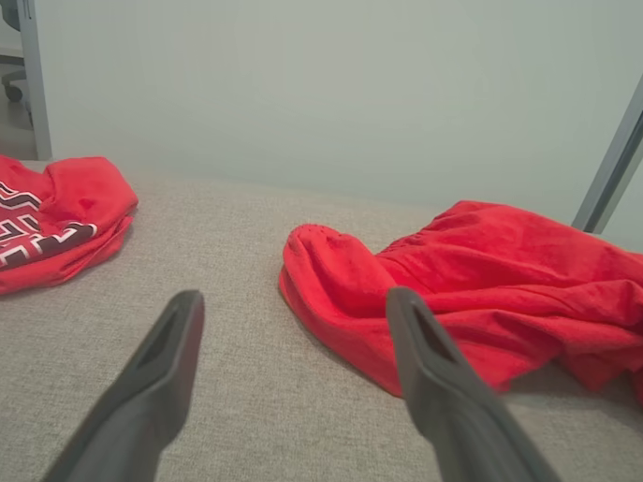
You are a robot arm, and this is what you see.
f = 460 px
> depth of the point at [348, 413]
23.4 centimetres
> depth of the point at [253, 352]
25.9 centimetres
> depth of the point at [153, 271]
31.1 centimetres
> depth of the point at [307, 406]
23.3 centimetres
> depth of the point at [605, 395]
27.2 centimetres
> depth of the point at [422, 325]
9.0 centimetres
